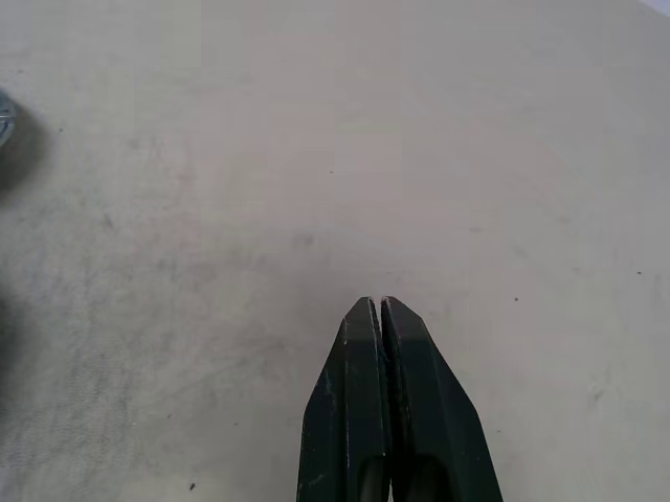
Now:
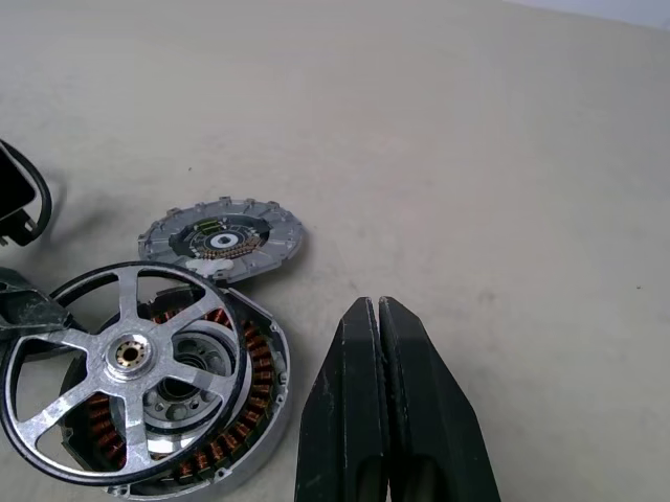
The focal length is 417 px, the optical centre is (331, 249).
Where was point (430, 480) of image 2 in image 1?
on the gripper
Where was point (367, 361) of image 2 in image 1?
on the gripper
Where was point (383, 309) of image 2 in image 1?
on the gripper
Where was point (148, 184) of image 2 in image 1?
out of view
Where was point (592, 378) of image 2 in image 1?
hidden
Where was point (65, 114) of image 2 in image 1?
out of view
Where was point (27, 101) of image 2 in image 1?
out of view
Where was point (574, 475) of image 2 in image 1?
hidden
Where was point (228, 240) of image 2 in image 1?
out of view
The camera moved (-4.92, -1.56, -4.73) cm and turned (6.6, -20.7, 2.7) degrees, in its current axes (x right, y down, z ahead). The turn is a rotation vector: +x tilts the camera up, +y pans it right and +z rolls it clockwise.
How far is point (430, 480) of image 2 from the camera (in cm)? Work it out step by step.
Match in image 1: it moves with the camera, so can't triangulate
Depth by eye ≈ 5.9 cm
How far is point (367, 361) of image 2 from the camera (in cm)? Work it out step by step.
Match in image 1: it moves with the camera, so can't triangulate
Depth by eye ≈ 7.4 cm
